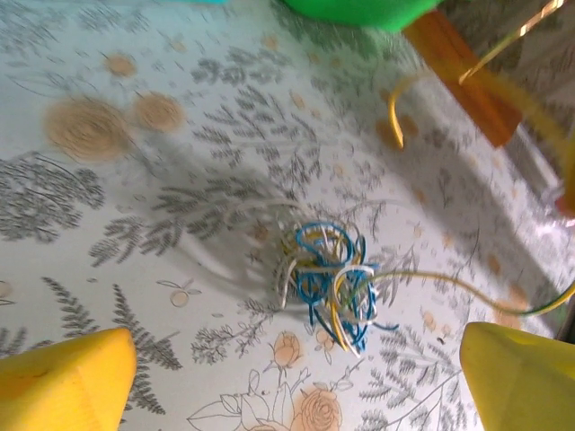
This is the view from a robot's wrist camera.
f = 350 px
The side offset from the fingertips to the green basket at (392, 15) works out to 111 mm right.
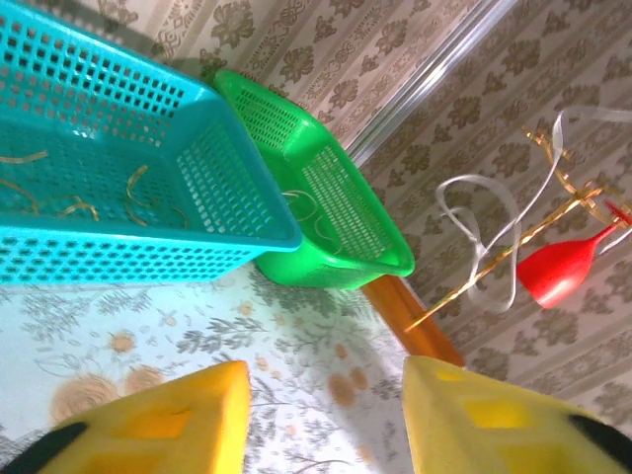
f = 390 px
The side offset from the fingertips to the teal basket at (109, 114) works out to 235 mm left.
